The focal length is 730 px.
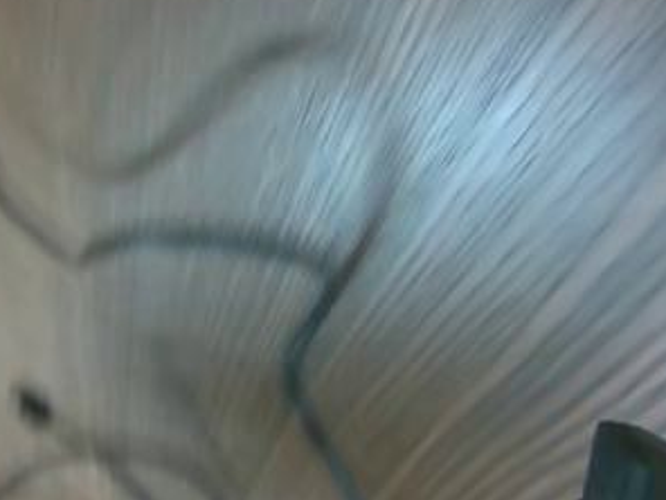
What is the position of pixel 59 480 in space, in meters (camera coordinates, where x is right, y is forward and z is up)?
(-0.191, 0.504, -0.161)

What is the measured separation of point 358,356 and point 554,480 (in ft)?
0.17

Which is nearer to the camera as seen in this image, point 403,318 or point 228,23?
point 228,23

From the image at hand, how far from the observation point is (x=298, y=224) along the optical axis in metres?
0.17

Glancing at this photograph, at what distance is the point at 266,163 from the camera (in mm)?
157

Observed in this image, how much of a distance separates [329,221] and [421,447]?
0.07 metres

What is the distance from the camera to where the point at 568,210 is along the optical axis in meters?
0.12

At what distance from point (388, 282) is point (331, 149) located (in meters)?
0.03

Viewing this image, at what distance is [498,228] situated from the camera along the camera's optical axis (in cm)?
13.3

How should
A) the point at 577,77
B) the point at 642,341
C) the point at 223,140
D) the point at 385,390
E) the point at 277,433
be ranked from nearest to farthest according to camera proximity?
the point at 577,77
the point at 642,341
the point at 223,140
the point at 385,390
the point at 277,433

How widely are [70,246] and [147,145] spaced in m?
0.08

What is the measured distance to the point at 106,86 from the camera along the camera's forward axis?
0.564ft

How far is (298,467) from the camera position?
0.25 m

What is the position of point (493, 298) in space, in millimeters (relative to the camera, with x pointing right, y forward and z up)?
(30, 145, -9)

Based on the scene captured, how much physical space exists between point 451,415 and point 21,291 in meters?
0.20

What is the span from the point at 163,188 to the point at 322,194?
0.05 metres

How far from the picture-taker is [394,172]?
0.14 meters

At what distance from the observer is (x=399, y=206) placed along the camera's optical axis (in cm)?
14.3

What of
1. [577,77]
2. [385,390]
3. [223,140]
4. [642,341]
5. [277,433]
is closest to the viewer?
[577,77]

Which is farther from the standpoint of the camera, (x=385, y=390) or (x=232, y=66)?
(x=385, y=390)

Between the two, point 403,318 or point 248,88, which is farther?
point 403,318

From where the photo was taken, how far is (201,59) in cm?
14.7

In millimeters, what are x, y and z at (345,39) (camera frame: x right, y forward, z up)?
(2, 124, 36)
